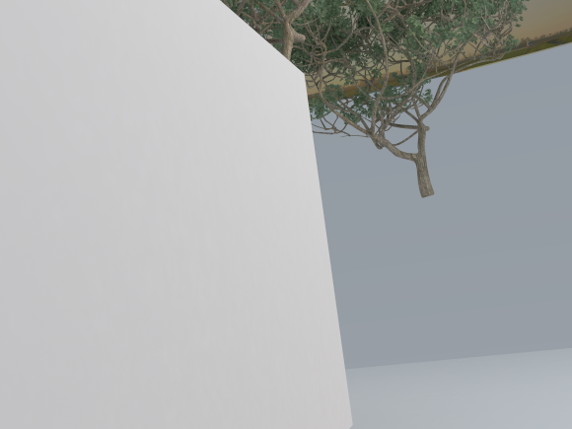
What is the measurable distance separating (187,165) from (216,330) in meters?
0.65

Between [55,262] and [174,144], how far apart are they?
109 cm

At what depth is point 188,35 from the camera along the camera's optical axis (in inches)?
141

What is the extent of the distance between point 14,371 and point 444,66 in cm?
1805

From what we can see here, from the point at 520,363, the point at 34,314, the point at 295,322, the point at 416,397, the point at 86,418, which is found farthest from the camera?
the point at 520,363

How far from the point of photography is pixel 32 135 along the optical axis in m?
2.19

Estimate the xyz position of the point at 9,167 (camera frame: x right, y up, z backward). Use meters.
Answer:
(-0.67, 0.11, -2.05)

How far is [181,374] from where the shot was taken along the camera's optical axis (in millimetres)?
2945

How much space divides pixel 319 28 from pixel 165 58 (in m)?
11.3

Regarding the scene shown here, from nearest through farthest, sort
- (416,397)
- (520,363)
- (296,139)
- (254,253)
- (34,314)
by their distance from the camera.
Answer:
(34,314) < (254,253) < (296,139) < (416,397) < (520,363)

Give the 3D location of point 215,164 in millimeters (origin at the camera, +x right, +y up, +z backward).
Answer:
(-300, 212, -3675)

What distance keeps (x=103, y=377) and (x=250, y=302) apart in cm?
156

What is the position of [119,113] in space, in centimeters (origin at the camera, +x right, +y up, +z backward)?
(-53, 32, -276)

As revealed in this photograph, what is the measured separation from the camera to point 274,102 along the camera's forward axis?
4.94m

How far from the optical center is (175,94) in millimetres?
3307

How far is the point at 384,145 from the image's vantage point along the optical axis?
14131 mm

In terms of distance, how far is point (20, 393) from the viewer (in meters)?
1.95

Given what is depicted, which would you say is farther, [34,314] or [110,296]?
[110,296]

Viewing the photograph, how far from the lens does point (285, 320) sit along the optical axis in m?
4.44

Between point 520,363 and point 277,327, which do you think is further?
point 520,363

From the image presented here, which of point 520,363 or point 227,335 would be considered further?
point 520,363

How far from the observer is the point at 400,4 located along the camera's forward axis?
49.8ft

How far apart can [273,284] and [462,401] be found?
6.28 meters
